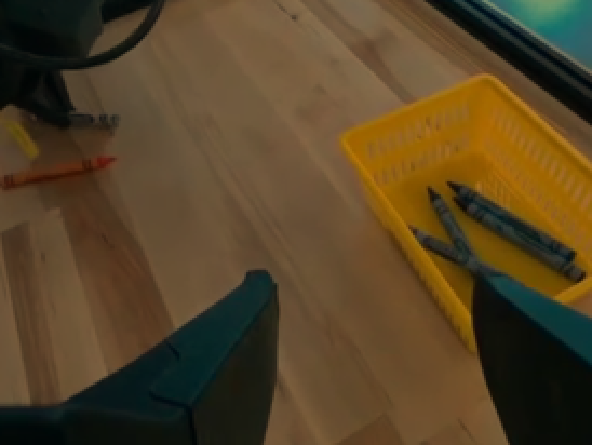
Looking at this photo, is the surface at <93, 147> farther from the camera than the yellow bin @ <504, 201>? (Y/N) Y
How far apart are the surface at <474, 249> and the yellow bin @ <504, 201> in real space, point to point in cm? My estimate is 4.4 centimeters.
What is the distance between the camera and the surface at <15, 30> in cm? Somewhere near 32.5 centimeters.
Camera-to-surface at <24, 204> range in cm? 41.4 centimeters, roughly.
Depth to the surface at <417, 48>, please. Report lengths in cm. Around 45.5 centimeters.
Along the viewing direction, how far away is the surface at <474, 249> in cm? That's 32.8 centimeters.
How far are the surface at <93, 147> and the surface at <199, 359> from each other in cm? 41.0 centimeters
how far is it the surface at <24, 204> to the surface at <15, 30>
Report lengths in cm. approx 14.0 centimeters
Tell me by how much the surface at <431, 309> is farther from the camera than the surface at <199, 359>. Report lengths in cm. The gap is 24.5 centimeters.
